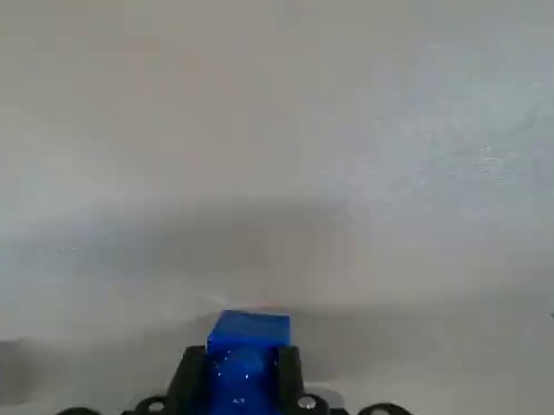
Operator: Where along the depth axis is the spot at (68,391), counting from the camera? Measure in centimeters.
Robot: 19.7
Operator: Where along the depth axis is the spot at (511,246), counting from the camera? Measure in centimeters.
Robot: 18.4
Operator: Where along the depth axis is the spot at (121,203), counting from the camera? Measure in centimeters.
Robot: 19.5
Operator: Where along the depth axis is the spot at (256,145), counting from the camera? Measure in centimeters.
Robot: 19.0
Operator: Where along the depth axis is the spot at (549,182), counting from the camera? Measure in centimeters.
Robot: 18.2
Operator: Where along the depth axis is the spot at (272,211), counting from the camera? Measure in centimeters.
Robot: 19.0
